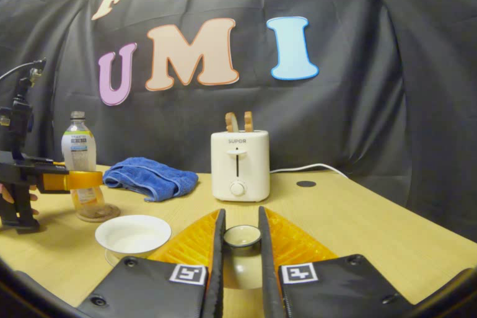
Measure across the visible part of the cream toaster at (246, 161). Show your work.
Real size ≈ 13.2 cm
Opposite edges: (211, 163), (269, 161)
Size in the image = √((269 − 211)² + (163 − 161)²) = 58 px
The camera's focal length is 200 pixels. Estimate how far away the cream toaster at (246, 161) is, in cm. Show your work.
Distance from the camera = focal length × real size / size in the image = 200 × 13.2 / 58 = 45.5 cm
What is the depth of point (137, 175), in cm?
47.4
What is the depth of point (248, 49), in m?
0.739
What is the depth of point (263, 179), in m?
0.432
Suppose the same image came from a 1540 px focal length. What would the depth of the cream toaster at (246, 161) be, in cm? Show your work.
Distance from the camera = focal length × real size / size in the image = 1540 × 13.2 / 58 = 350.5 cm
